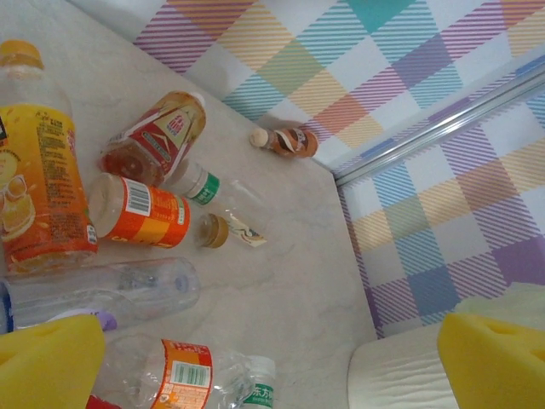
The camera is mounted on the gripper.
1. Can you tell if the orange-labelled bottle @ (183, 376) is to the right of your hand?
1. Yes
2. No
2
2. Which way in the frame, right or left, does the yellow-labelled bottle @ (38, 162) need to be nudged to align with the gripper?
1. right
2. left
1
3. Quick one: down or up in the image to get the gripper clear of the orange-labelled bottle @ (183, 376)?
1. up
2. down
1
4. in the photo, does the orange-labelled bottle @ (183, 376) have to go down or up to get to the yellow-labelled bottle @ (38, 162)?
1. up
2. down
1
